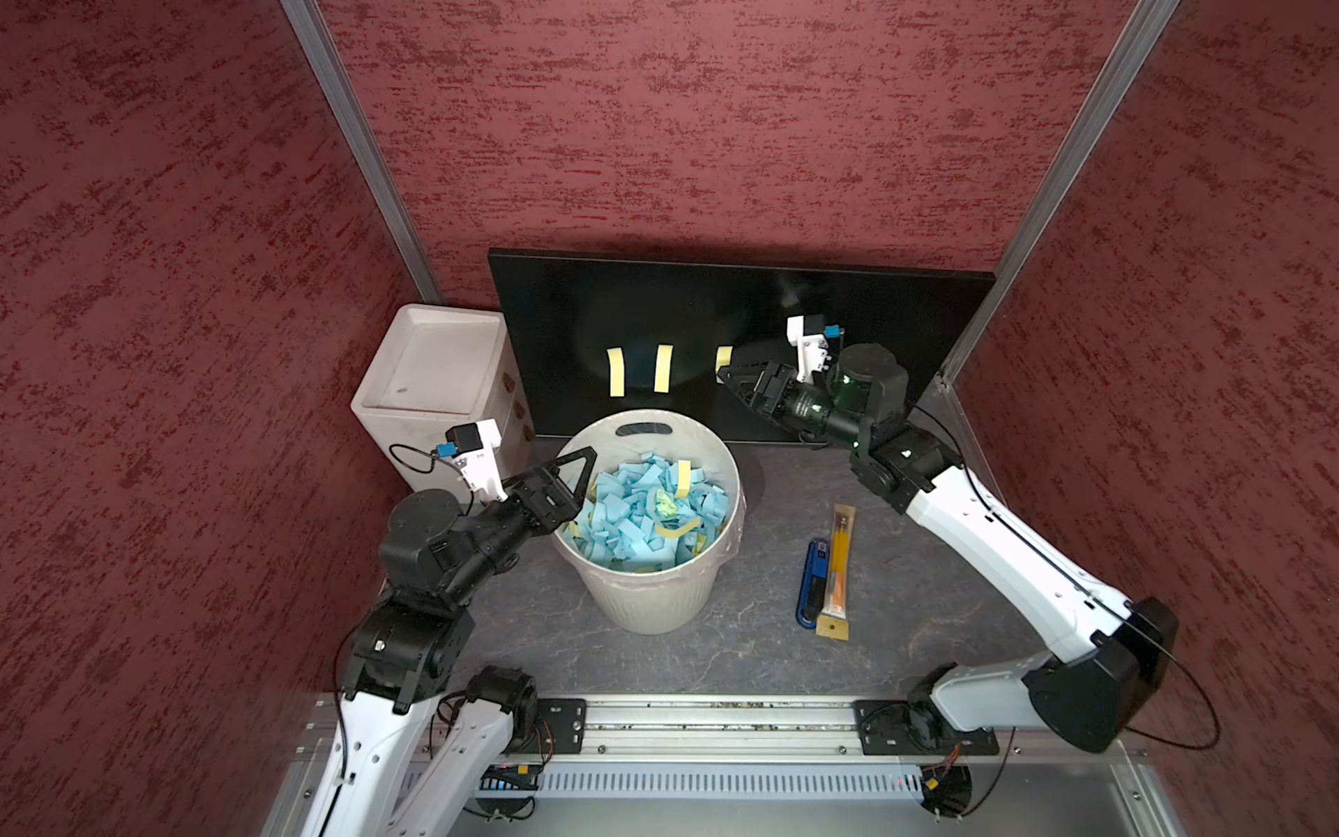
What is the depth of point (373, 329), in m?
0.91
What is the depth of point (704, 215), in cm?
95.9
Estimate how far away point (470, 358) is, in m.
0.91
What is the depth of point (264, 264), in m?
0.67
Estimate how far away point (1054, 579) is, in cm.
43.7
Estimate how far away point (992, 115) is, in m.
0.83
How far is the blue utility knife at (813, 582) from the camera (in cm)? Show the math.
Real span: about 15.0 cm
Opposite edges: (806, 626), (820, 538)
Apparent span = sqrt((820 - 806)^2 + (626 - 538)^2) = 89 px
Focal length: about 510 px
Depth = focal length * real span / apparent span = 510 * 15.0 / 89 = 86.0 cm
